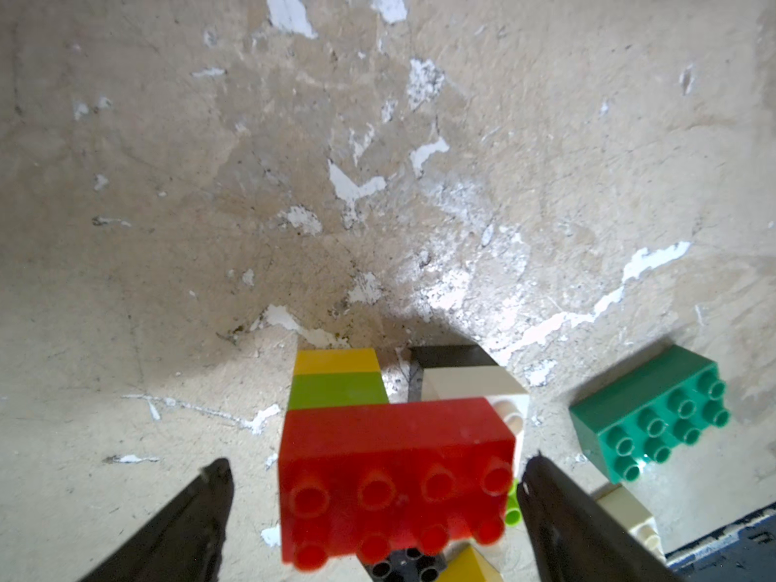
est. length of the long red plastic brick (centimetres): 6.0
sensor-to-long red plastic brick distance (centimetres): 8.3
